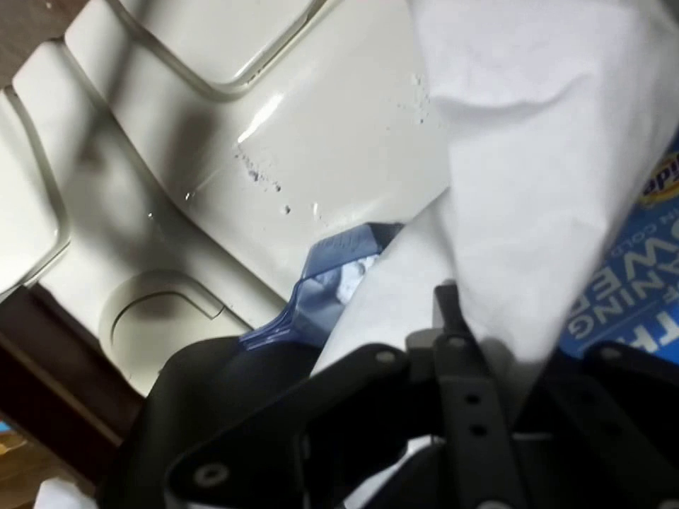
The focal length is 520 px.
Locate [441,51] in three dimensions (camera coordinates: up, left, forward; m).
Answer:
(0.062, -0.031, 0.156)

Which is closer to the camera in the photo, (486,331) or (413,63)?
(486,331)

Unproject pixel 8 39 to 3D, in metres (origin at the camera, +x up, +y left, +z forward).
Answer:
(0.501, 0.768, 1.263)

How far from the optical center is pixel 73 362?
0.480 metres

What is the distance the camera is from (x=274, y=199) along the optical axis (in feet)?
1.322

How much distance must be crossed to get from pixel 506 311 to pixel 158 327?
0.389 metres

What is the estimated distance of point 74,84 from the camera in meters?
0.421

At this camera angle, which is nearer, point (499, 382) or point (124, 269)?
point (499, 382)

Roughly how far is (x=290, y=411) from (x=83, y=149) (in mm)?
384

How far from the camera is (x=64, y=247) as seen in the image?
1.449 ft

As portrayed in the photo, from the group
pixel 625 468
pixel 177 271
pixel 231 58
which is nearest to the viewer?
pixel 625 468

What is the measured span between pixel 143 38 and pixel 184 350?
0.832 feet

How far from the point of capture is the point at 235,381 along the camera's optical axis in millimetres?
389

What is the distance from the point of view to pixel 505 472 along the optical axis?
0.075 m

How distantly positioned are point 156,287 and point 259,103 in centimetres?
18.1

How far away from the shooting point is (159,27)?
39.0 cm

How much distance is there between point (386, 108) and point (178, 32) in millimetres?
161

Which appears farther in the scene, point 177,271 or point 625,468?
point 177,271

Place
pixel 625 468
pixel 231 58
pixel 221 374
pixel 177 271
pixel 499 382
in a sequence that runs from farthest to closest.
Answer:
1. pixel 177 271
2. pixel 221 374
3. pixel 231 58
4. pixel 499 382
5. pixel 625 468

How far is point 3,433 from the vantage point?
0.515 meters

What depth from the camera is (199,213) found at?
0.414 m

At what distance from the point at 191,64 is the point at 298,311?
7.70 inches

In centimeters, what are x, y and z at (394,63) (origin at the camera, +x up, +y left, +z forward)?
(12.8, -3.7, 34.6)
